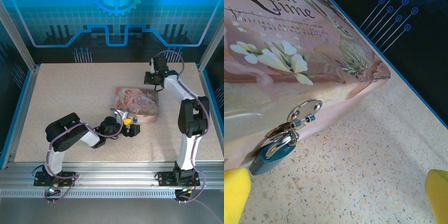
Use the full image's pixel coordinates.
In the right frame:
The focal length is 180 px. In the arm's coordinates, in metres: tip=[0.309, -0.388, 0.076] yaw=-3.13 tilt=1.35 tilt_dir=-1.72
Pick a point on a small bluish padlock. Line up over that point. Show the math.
Small bluish padlock: at (270, 158)
Where the gripper would land: (285, 212)
Error right in the image ≈ -0.030 m
Error up in the image ≈ 0.013 m
Image right, in the arm's axes = (cos(yaw), sin(yaw)) = (cos(-3.13), sin(-3.13)) = (-1.000, -0.012)
Image up, in the arm's axes = (-sin(yaw), cos(yaw)) = (0.012, -1.000)
Move = error right * image right + error up * image up = -0.030 * (-1.000, -0.012) + 0.013 * (0.012, -1.000) = (0.030, -0.013) m
Goal = tip + move = (0.309, -0.388) + (0.030, -0.013) = (0.339, -0.401) m
Length of the move = sqrt(0.030^2 + (-0.013)^2) = 0.033 m
Lined up to begin with (within 0.02 m)? 0.033 >= 0.02, so no
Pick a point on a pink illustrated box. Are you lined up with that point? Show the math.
Pink illustrated box: at (255, 69)
Where the gripper would land: (285, 212)
Error right in the image ≈ -0.057 m
Error up in the image ≈ 0.021 m
Image right, in the arm's axes = (cos(yaw), sin(yaw)) = (cos(-3.13), sin(-3.13)) = (-1.000, -0.012)
Image up, in the arm's axes = (-sin(yaw), cos(yaw)) = (0.012, -1.000)
Move = error right * image right + error up * image up = -0.057 * (-1.000, -0.012) + 0.021 * (0.012, -1.000) = (0.057, -0.020) m
Goal = tip + move = (0.309, -0.388) + (0.057, -0.020) = (0.366, -0.408) m
Length of the move = sqrt(0.057^2 + (-0.020)^2) = 0.060 m
Lined up (within 0.02 m)? 0.060 >= 0.02, so no
